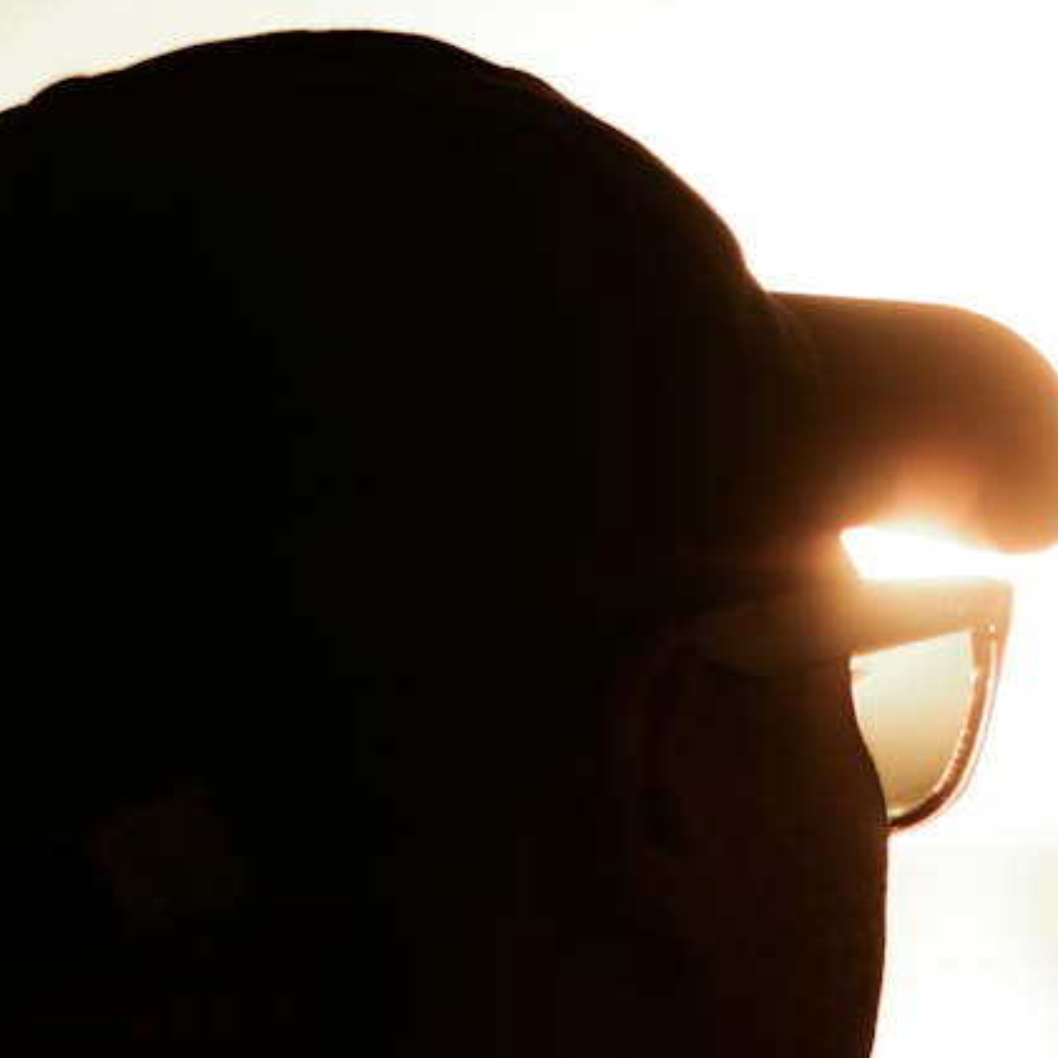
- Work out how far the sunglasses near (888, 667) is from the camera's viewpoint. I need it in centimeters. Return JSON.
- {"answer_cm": 108.5}
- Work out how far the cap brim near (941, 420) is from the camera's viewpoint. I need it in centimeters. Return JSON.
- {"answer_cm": 98.3}
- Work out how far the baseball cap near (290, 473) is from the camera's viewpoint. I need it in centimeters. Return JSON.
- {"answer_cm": 86.0}
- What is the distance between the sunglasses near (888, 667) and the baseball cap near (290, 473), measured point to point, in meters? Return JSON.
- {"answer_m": 0.256}
